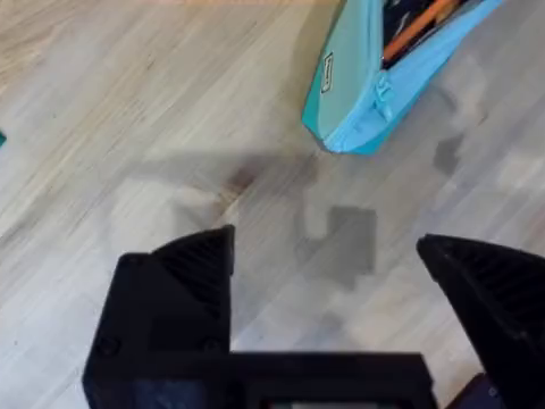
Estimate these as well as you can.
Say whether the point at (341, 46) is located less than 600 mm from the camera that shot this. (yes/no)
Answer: Yes.
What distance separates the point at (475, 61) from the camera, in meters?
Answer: Roughly 0.425 m from the viewpoint.
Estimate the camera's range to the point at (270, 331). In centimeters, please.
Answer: Estimated at 39.9 cm.
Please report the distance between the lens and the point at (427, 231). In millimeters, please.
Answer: 418 mm from the camera.
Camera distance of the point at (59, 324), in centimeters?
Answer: Looks like 37.6 cm.
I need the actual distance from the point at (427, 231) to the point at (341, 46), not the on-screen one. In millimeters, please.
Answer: About 195 mm apart.
